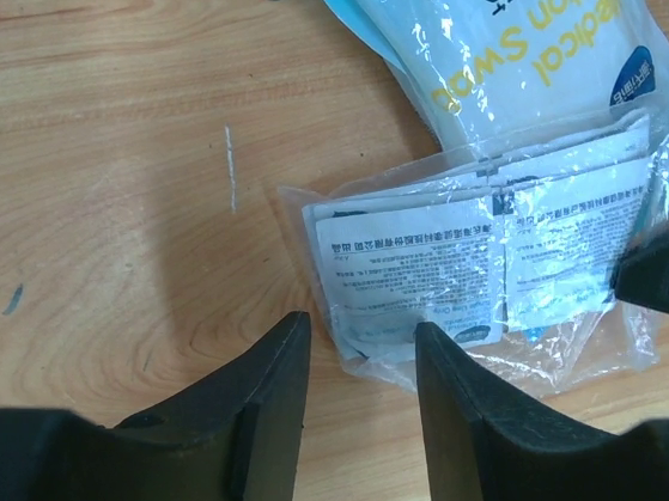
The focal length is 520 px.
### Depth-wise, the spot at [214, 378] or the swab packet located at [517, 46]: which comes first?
the spot at [214, 378]

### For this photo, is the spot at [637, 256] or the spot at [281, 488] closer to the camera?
the spot at [281, 488]

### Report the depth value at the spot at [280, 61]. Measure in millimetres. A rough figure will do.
139 mm

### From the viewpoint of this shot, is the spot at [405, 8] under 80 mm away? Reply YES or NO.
NO

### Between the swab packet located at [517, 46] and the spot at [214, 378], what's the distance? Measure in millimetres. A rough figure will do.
108 mm

